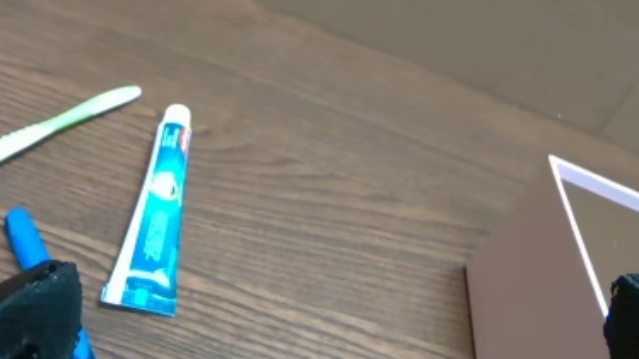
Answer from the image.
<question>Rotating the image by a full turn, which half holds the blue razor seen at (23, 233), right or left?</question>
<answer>Left</answer>
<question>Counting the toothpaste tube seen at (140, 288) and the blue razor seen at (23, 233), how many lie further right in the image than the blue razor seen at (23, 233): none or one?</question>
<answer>One</answer>
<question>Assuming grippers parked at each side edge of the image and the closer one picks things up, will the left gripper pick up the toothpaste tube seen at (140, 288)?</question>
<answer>Yes</answer>
